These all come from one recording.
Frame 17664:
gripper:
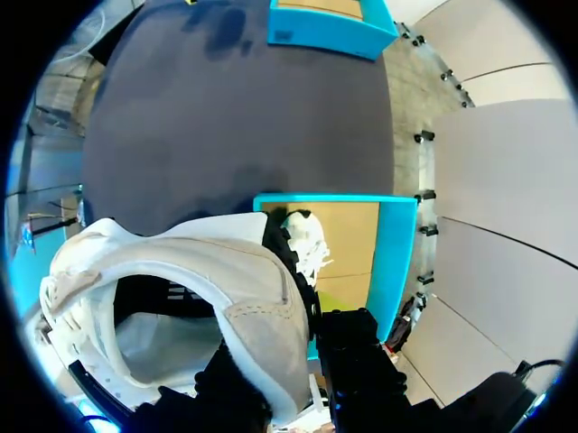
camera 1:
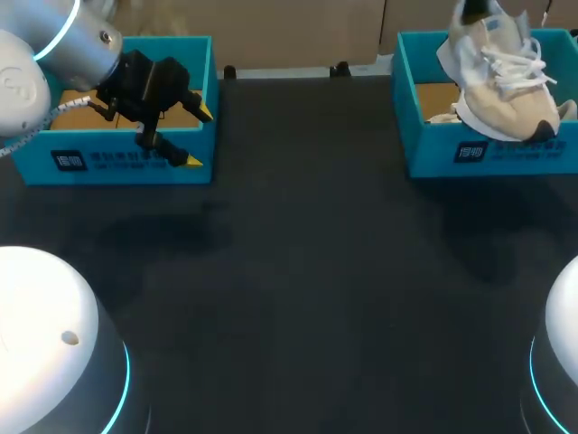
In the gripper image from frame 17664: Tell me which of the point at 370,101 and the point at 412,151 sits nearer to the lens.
point at 370,101
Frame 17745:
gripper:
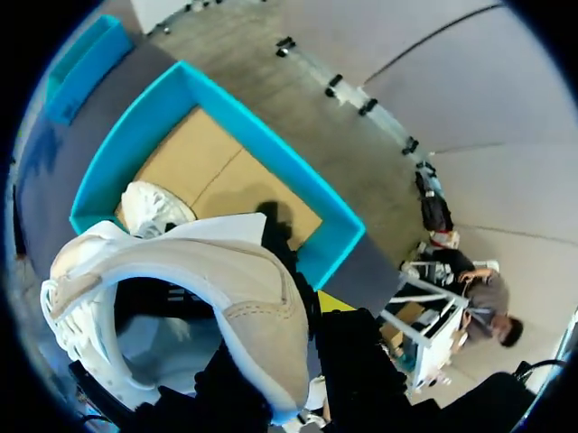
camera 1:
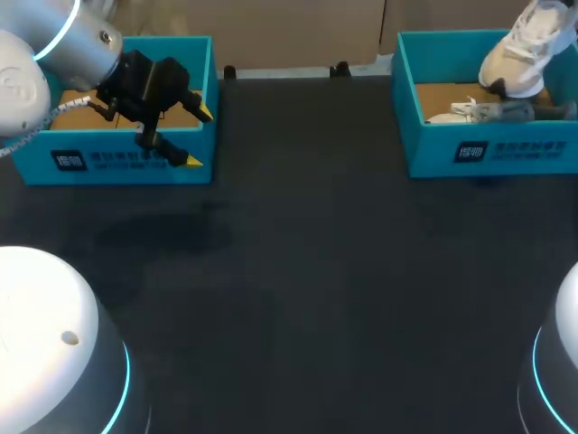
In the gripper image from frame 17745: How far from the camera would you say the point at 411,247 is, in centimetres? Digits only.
148.8
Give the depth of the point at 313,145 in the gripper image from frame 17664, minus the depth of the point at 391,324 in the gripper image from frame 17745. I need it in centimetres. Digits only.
-56.5
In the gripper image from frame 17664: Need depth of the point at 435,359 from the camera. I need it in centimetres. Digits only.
113.3
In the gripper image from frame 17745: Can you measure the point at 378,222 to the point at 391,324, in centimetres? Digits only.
73.7
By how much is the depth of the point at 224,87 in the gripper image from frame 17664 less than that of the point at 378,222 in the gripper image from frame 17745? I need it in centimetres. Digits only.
100.1
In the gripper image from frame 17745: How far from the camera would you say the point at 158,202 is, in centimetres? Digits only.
22.6
